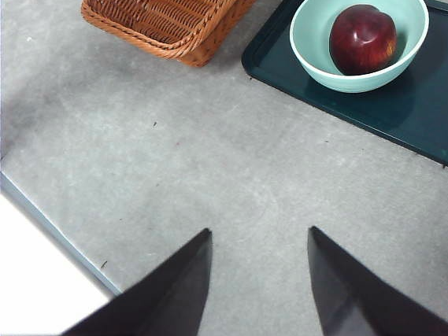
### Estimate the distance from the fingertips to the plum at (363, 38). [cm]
Looks like 24.9 centimeters.

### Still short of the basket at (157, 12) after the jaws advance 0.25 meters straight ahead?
Yes.

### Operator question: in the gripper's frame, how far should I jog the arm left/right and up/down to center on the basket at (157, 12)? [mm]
It's 133 millimeters left and 76 millimeters up.

